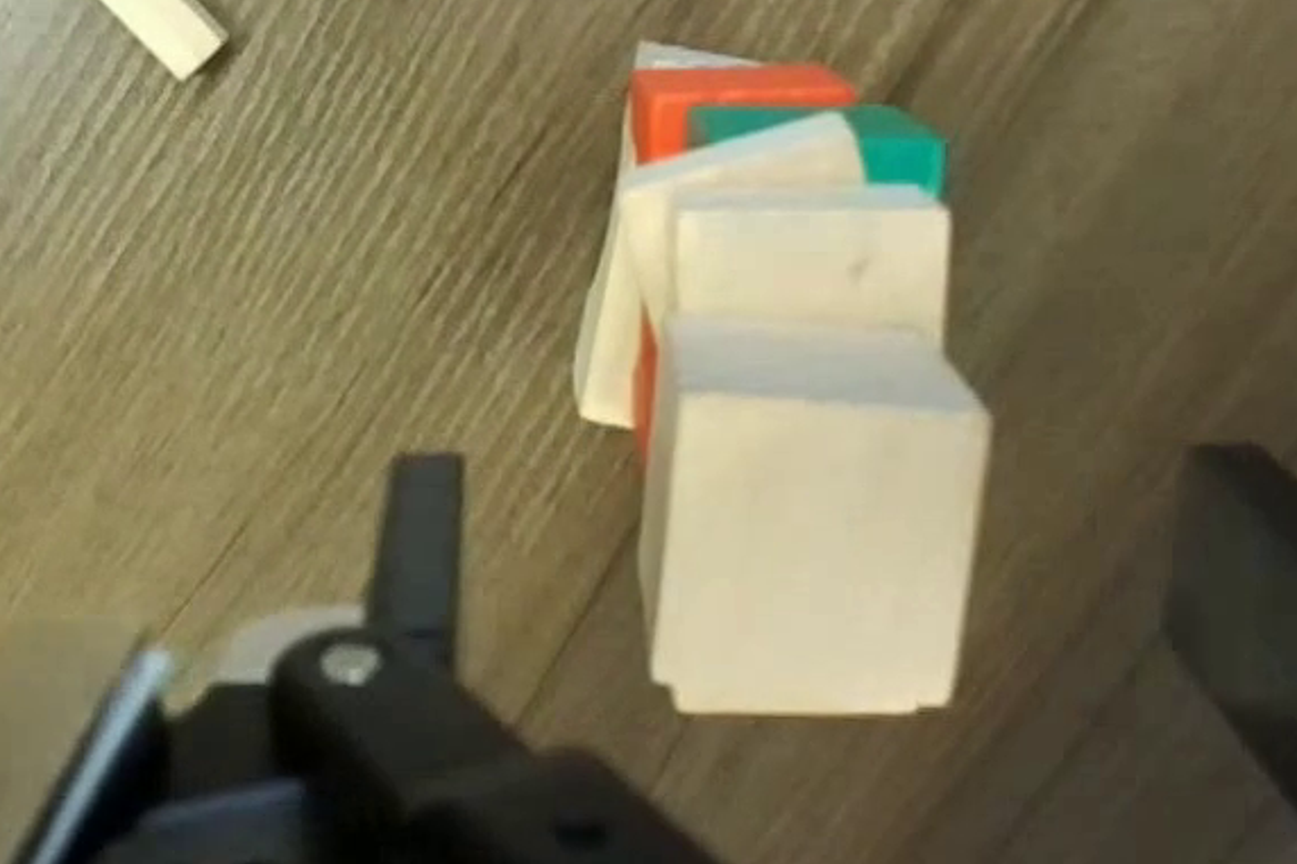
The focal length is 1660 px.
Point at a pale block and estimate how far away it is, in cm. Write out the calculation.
Position in the image: (821, 425)
Endpoints: (799, 713), (825, 330)
Span in pixels = √((825 − 799)² + (713 − 330)²) = 384 px
Actual span ≈ 4.6 cm
Distance from the camera = focal length × actual span / span in pixels = 1660 × 4.6 / 384 = 19.9 cm
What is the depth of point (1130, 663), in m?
0.34
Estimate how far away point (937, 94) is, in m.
0.30
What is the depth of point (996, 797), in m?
0.34
